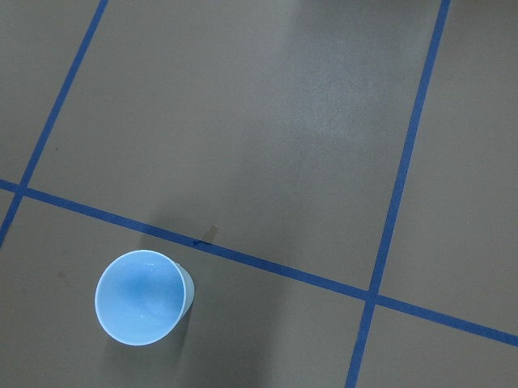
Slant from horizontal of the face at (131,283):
84 deg
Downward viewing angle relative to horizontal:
79 deg
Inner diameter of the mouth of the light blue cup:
7.1 cm
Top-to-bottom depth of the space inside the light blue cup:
8.0 cm
